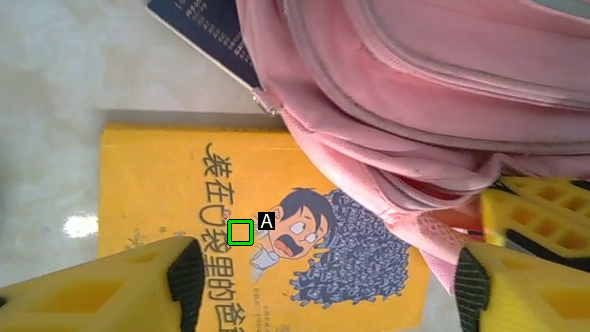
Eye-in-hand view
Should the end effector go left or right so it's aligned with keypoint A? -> Left.
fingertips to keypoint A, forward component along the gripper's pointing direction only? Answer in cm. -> Approximately 11.0cm.
